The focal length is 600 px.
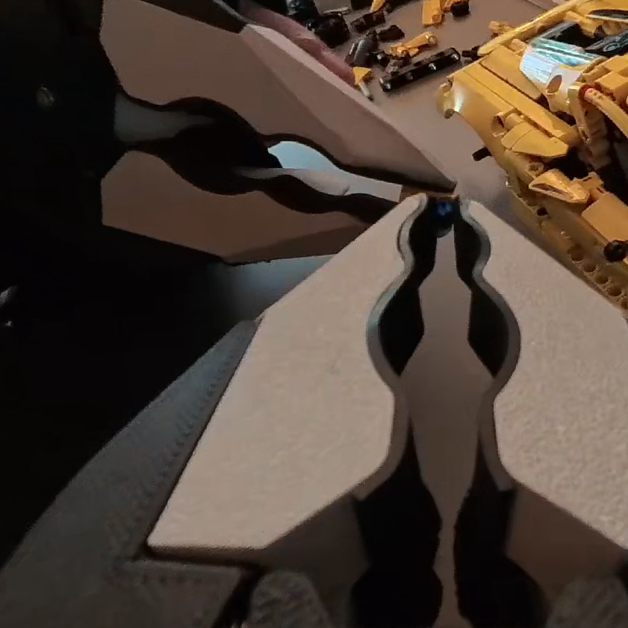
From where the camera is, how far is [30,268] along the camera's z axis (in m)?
0.351

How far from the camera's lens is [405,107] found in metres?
0.362

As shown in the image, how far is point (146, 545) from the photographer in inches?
2.84

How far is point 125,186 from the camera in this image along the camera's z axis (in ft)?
0.604
